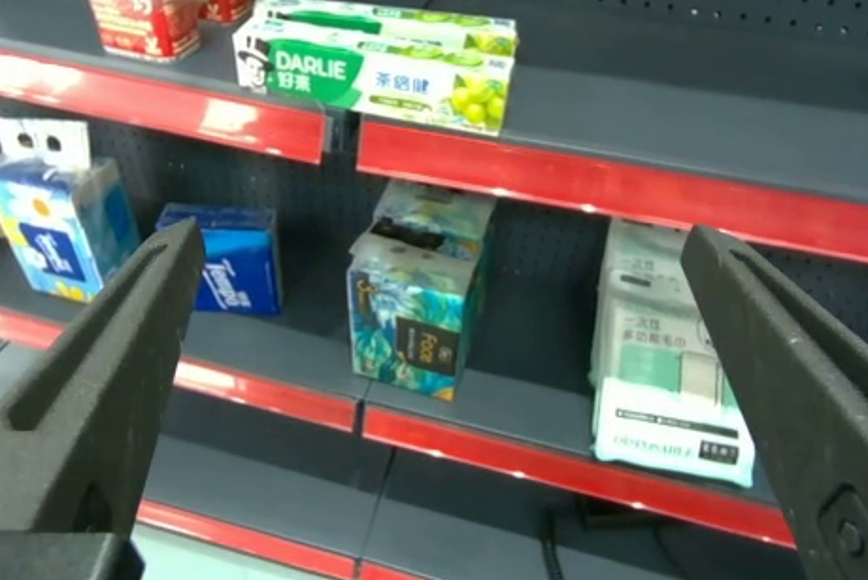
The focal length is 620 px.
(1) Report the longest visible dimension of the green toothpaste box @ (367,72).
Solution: 8.6 inches
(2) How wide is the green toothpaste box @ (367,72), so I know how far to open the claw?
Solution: 2.3 inches
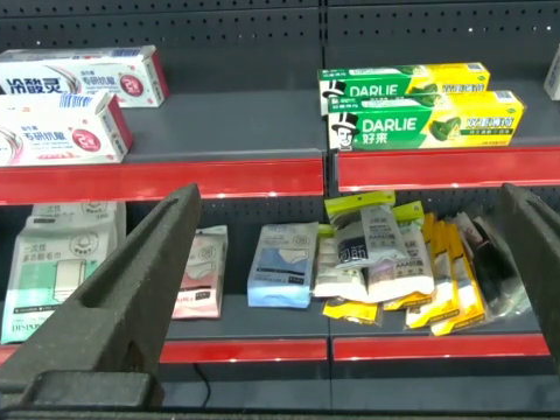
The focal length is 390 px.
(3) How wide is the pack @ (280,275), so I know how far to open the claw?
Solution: 4.7 inches
